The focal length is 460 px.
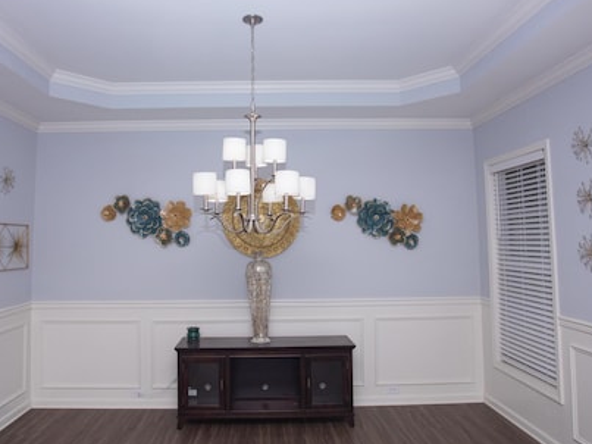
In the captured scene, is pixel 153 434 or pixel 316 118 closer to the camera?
pixel 153 434

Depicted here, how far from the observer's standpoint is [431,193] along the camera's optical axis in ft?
14.5

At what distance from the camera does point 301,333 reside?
13.9ft

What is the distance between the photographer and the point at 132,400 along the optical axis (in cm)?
405

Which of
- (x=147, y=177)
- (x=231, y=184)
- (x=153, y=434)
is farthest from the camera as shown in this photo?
(x=147, y=177)

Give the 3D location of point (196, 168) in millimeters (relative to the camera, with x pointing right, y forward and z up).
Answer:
(-932, 4175, 498)

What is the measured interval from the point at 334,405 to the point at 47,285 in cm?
272

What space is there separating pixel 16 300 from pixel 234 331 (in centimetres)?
189

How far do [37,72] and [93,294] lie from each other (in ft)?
6.46

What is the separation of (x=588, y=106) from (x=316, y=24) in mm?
1758

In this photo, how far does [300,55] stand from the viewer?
3283 mm

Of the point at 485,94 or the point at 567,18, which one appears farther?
the point at 485,94

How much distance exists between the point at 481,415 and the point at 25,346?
3925 mm

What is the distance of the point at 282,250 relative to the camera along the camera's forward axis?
4.23m

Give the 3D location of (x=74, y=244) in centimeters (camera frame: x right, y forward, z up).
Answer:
(-205, 410, -21)

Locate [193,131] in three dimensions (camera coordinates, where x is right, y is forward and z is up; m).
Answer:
(-0.97, 4.20, 0.85)

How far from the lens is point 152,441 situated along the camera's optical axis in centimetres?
341

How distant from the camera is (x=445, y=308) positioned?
4.37 meters

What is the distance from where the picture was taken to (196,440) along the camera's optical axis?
345 cm

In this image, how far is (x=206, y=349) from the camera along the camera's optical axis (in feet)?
12.1

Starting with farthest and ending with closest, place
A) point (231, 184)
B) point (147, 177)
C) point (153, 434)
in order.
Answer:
point (147, 177) → point (153, 434) → point (231, 184)

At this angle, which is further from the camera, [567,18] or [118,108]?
[118,108]

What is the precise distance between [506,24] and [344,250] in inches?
87.3
